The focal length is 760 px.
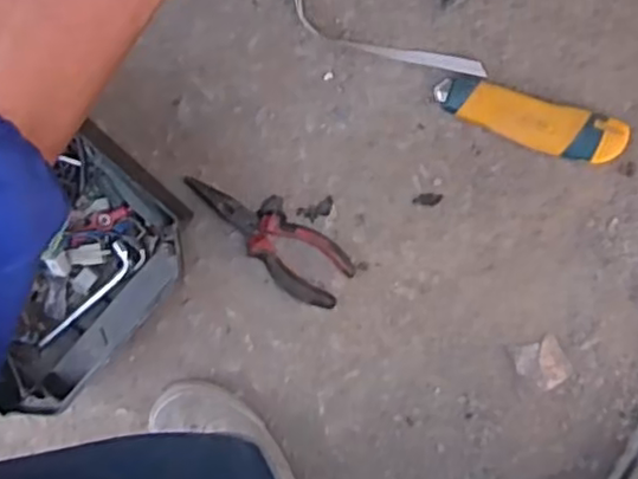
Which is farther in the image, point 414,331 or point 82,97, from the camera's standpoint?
point 414,331

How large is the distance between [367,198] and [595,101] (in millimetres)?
205

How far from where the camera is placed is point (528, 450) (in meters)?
0.661

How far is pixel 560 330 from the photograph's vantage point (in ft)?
2.139

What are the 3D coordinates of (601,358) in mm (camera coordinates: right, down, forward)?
(239, 101, 653)

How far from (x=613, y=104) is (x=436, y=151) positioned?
0.493ft

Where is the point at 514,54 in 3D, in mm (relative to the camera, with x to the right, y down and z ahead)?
(160, -152, 633)

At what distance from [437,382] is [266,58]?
1.016 feet

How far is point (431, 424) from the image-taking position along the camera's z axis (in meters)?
0.654

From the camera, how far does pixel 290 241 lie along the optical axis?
25.29 inches

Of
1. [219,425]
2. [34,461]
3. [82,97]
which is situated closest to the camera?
[82,97]

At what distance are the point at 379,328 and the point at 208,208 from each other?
0.178 meters

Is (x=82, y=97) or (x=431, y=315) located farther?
(x=431, y=315)

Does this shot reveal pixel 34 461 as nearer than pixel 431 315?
Yes

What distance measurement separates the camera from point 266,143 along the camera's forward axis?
637 mm

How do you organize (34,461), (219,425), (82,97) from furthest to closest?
(219,425) → (34,461) → (82,97)

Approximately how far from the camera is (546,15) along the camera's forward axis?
63.3 centimetres

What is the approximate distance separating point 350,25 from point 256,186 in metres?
0.155

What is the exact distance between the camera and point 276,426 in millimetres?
656

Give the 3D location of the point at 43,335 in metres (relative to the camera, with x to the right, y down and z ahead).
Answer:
(-0.240, 0.083, 0.645)

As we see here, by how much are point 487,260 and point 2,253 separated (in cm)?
45.2

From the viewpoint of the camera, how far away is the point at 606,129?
24.40 inches

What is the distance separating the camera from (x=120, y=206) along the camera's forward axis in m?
0.627
